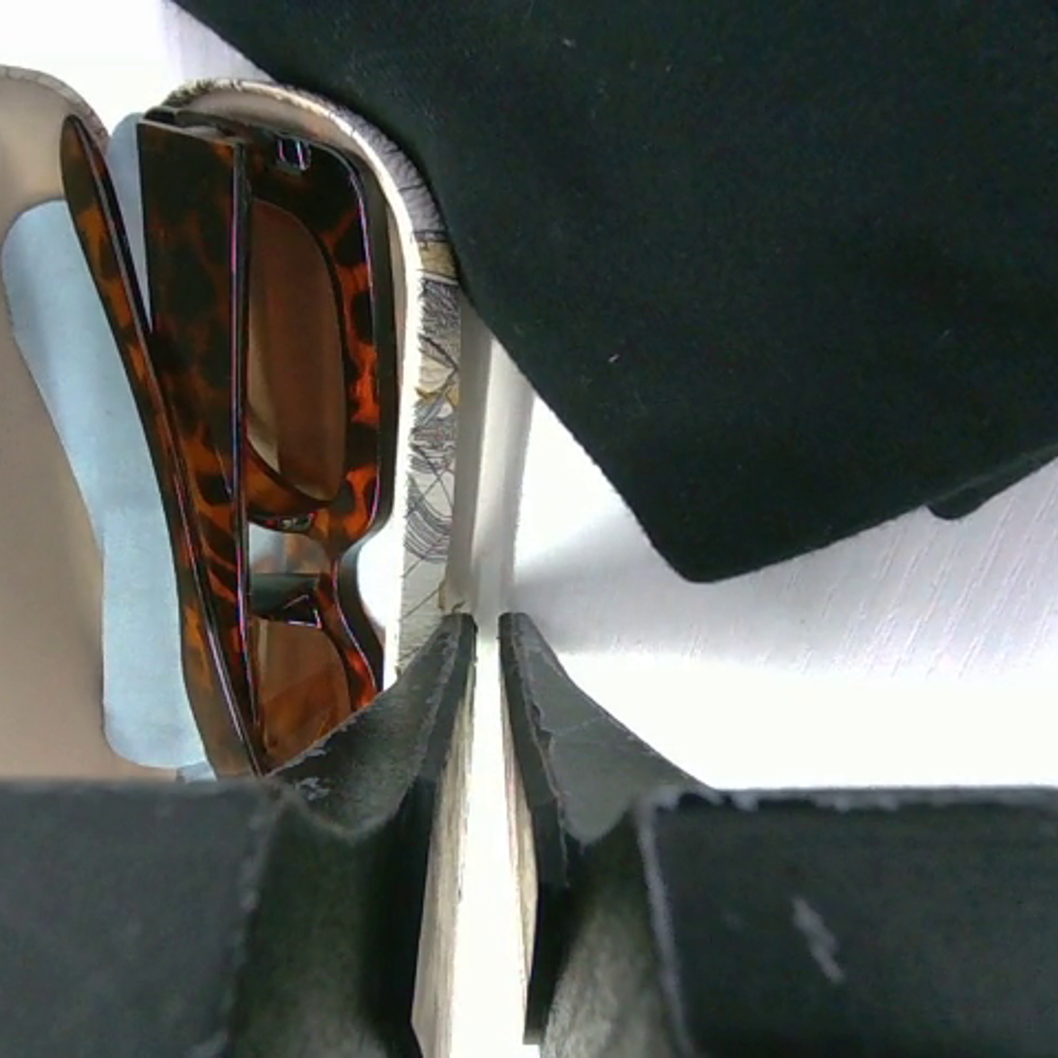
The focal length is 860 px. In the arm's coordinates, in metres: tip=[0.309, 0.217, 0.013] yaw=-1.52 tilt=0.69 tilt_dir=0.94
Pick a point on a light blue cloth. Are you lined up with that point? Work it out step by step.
Light blue cloth: at (58, 318)
Where the gripper would land, going straight down: (486, 628)
Offset right in the picture ≈ -0.057 m
Offset up in the picture ≈ 0.053 m
Picture right, in the arm's axes = (cos(yaw), sin(yaw)) = (cos(-1.52), sin(-1.52)) = (0.051, -0.999)
Picture up, in the arm's axes = (-sin(yaw), cos(yaw)) = (0.999, 0.051)
Move = offset right × picture right + offset up × picture up = -0.057 × (0.051, -0.999) + 0.053 × (0.999, 0.051) = (0.050, 0.060) m
Goal = tip + move = (0.309, 0.217) + (0.050, 0.060) = (0.359, 0.277) m
Length of the move = √(0.050² + 0.060²) = 0.078 m
Lined up (within 0.02 m)? 0.078 ≥ 0.02, so no
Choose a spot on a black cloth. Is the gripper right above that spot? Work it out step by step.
Black cloth: at (827, 265)
Where the gripper would land, going straight down: (486, 628)
Offset right in the picture ≈ 0.051 m
Offset up in the picture ≈ 0.069 m
Picture right, in the arm's axes = (cos(yaw), sin(yaw)) = (cos(-1.52), sin(-1.52)) = (0.051, -0.999)
Picture up, in the arm's axes = (-sin(yaw), cos(yaw)) = (0.999, 0.051)
Move = offset right × picture right + offset up × picture up = 0.051 × (0.051, -0.999) + 0.069 × (0.999, 0.051) = (0.072, -0.047) m
Goal = tip + move = (0.309, 0.217) + (0.072, -0.047) = (0.381, 0.170) m
Length of the move = √(0.072² + (-0.047)²) = 0.086 m
Lined up (within 0.02 m)? 0.086 ≥ 0.02, so no
